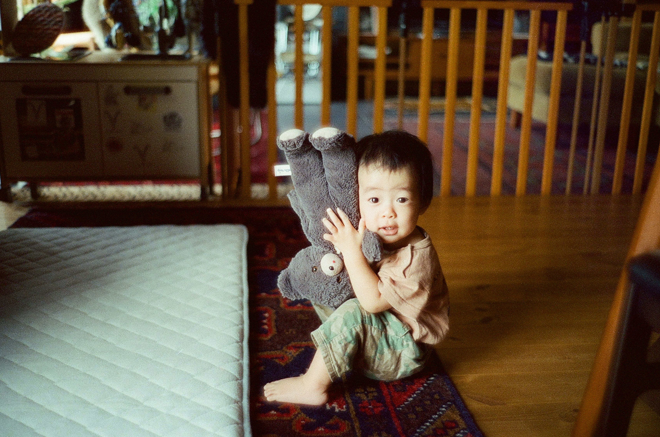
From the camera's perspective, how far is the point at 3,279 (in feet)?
5.18

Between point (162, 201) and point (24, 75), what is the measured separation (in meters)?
0.66

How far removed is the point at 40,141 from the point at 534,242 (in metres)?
1.82

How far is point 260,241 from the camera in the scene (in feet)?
6.60

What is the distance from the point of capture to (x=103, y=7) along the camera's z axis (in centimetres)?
274

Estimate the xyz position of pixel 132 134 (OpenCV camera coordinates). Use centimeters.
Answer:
(-74, -32, 228)

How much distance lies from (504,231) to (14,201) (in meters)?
1.88

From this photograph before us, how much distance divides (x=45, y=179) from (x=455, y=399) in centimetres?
181

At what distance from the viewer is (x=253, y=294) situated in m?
1.62

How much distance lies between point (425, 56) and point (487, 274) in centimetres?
110

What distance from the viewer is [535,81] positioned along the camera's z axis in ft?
11.0

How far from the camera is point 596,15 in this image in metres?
2.40

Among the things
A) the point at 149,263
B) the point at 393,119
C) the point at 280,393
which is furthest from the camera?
the point at 393,119

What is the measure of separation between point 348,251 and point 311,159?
19 centimetres

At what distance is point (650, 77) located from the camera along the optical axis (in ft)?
8.31

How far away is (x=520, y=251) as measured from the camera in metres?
1.96

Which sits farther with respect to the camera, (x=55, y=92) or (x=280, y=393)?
(x=55, y=92)

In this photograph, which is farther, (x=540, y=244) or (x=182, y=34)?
(x=182, y=34)

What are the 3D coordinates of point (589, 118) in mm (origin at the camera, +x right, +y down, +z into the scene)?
(1541, -591, 3552)

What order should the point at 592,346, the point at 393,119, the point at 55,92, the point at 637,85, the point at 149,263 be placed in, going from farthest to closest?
1. the point at 393,119
2. the point at 637,85
3. the point at 55,92
4. the point at 149,263
5. the point at 592,346

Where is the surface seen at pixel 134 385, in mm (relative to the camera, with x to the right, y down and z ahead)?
(-369, 315, 1159)

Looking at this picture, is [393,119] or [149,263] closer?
[149,263]

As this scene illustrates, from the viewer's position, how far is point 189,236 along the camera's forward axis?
1.94 m
